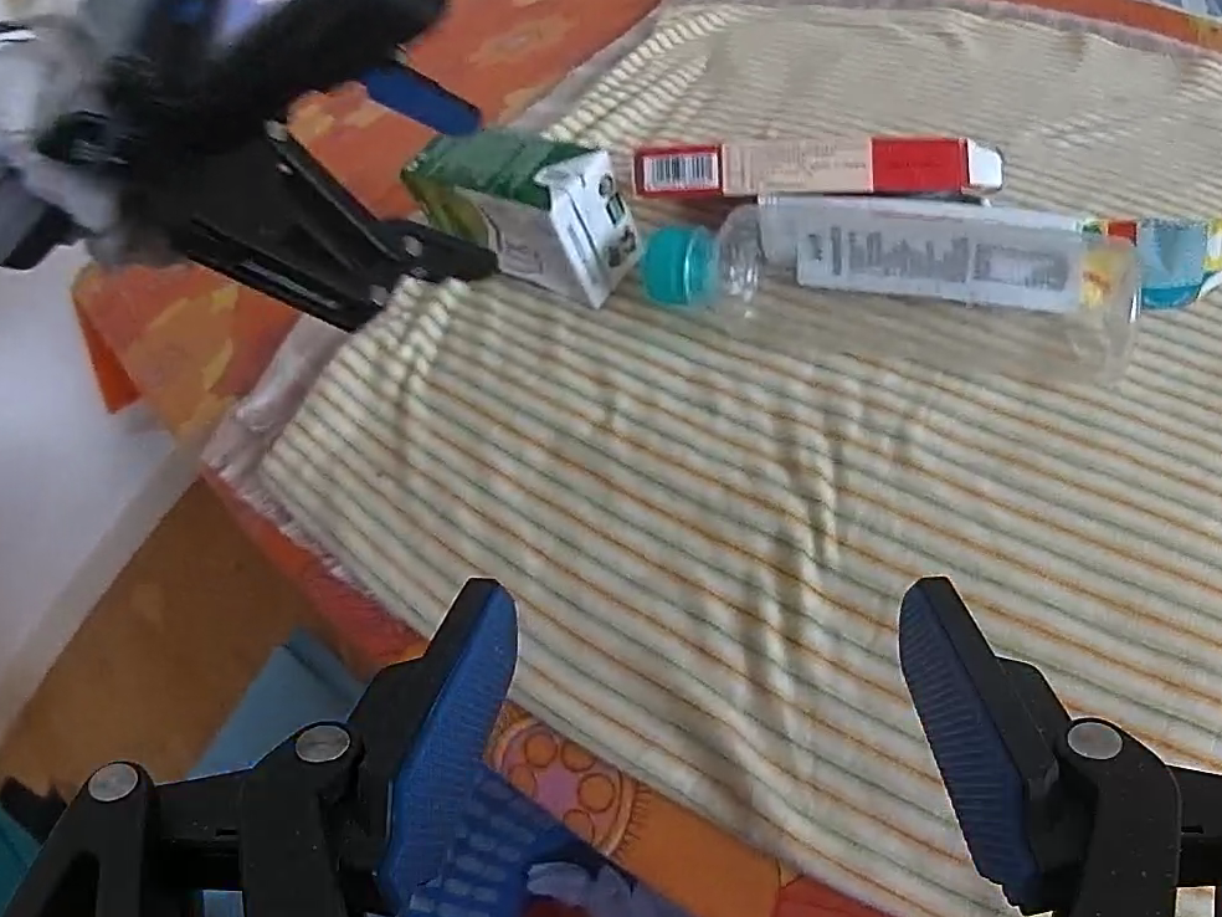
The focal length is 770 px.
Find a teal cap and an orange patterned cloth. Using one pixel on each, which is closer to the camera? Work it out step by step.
Teal cap: at (678, 260), depth ≈ 29.4 cm
Orange patterned cloth: at (175, 338), depth ≈ 44.9 cm
Comparison: 29.4 < 44.9
Closer: teal cap
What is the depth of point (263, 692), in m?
0.578
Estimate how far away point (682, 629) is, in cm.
23.9
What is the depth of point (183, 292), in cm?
49.1
